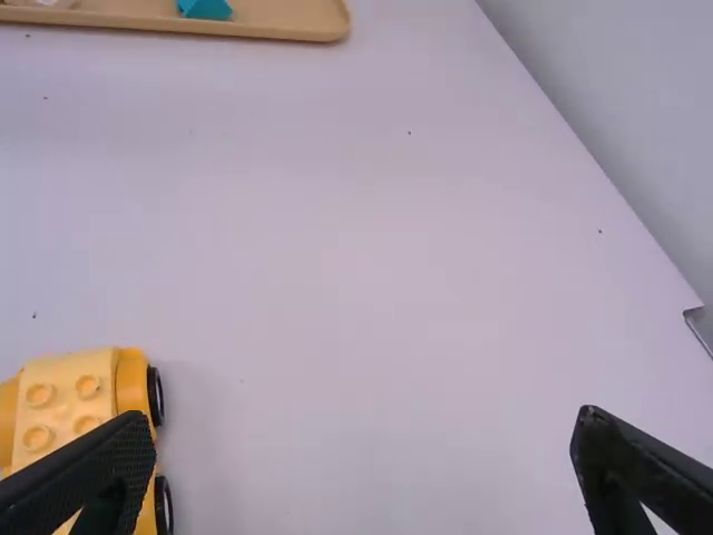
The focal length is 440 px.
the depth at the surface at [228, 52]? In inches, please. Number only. 14.9
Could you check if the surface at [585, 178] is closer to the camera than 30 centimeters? Nope
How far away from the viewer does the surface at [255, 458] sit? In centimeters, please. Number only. 20.8
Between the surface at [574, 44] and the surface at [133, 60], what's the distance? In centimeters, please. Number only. 42.1
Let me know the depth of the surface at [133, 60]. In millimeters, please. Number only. 346
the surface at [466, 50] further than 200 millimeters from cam Yep
